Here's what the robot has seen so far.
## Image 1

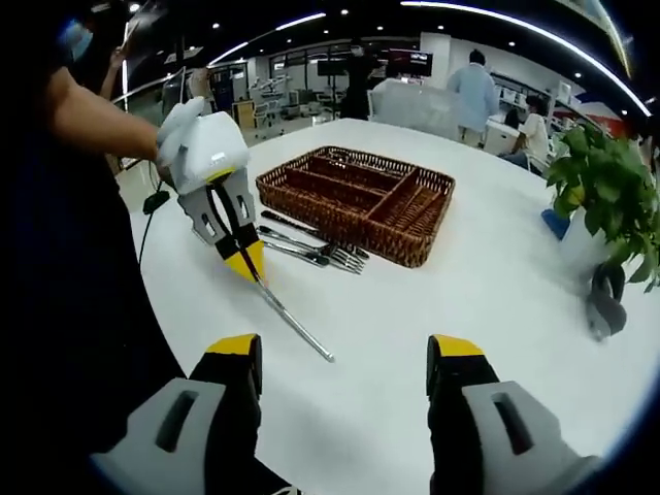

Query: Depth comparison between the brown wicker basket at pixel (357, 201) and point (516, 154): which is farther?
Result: Point (516, 154) is the more distant one.
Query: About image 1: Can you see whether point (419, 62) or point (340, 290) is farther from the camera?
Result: My answer is point (419, 62).
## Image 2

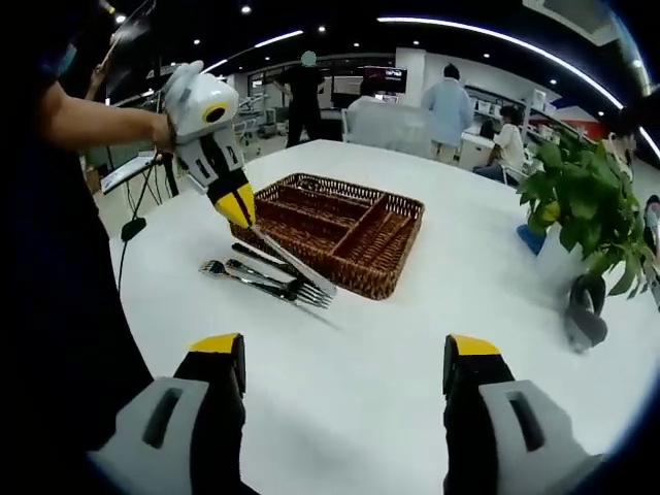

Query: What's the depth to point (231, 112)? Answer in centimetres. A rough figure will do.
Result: 18cm, roughly.
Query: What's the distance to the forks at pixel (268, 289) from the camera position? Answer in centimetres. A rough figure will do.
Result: Maybe 31cm.
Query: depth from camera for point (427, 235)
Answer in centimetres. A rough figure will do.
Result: Roughly 45cm from the viewpoint.
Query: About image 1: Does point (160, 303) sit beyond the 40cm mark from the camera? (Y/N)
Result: N
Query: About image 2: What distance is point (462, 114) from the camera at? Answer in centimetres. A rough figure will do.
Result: It's roughly 163cm from the lens.
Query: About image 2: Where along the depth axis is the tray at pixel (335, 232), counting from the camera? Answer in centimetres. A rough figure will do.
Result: Approximately 39cm.
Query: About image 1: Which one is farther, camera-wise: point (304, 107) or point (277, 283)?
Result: Point (304, 107).
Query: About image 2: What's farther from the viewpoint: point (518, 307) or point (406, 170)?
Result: Point (406, 170) is more distant.
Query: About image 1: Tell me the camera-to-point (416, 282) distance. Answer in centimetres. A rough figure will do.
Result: Approximately 29cm.
